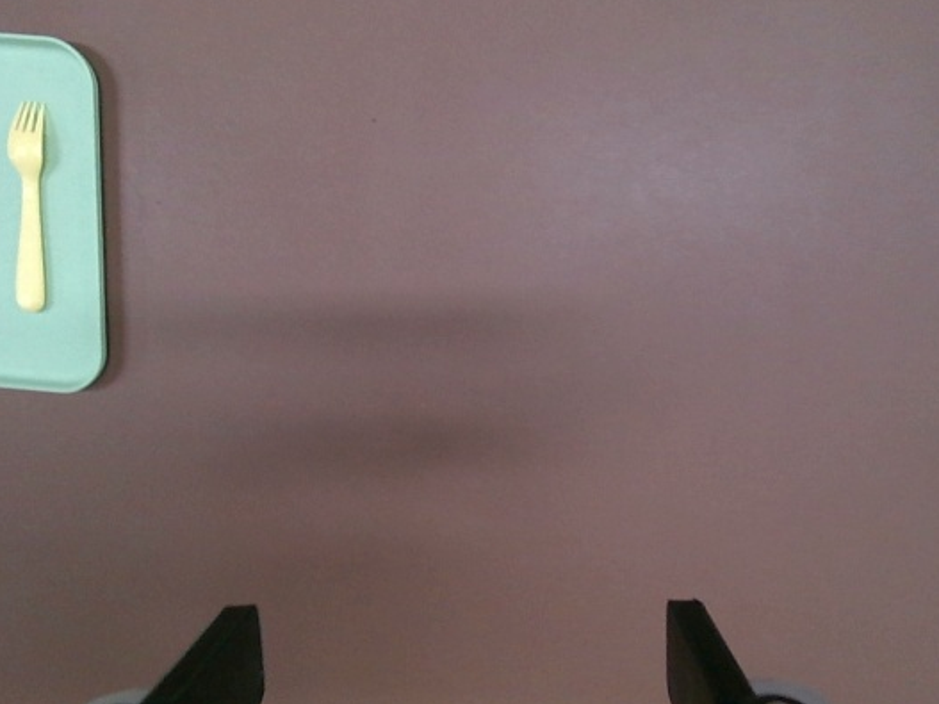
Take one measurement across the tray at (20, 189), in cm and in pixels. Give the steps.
Physical size ~ 26.8 cm
Edges: (20, 36), (20, 387)
Apparent size = 387 - 36 = 351 px
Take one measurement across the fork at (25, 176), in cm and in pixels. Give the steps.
Physical size ~ 15.7 cm
Edges: (25, 102), (27, 310)
Apparent size = sqrt((27 - 25)**2 + (310 - 102)**2) = 208 px
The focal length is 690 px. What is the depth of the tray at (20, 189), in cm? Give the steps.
Distance from the camera = focal length * physical size / apparent size = 690 * 26.8 / 351 = 52.7 cm
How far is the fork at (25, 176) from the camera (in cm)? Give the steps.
Distance from the camera = focal length * physical size / apparent size = 690 * 15.7 / 208 = 52.1 cm
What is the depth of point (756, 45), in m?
0.477
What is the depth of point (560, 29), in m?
0.482
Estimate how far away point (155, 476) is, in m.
0.566
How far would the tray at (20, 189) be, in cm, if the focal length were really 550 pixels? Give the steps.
Distance from the camera = focal length * physical size / apparent size = 550 * 26.8 / 351 = 42.0 cm
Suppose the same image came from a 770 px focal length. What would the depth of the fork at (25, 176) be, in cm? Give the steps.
Distance from the camera = focal length * physical size / apparent size = 770 * 15.7 / 208 = 58.1 cm
